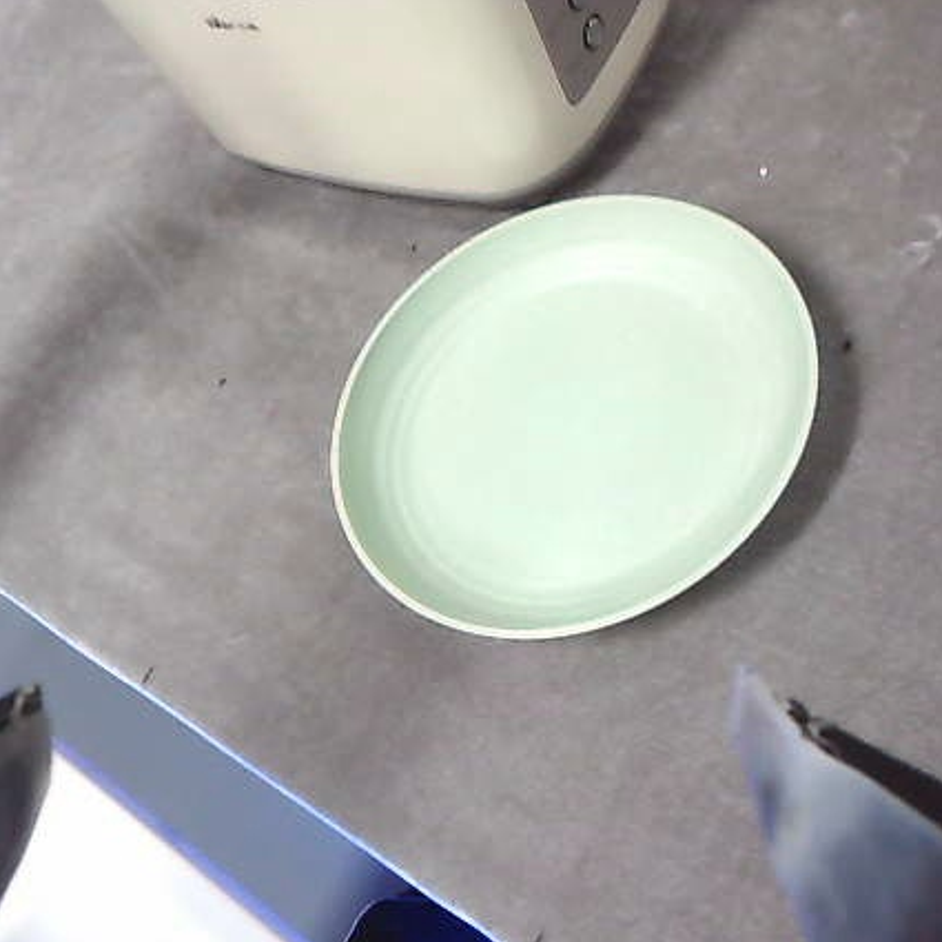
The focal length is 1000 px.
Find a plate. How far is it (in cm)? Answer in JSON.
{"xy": [575, 413], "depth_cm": 41.3}
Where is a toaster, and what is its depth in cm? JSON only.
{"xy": [477, 96], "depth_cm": 40.8}
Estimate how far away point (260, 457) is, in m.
0.48
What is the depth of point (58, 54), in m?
0.72
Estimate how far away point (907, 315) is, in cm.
36.7
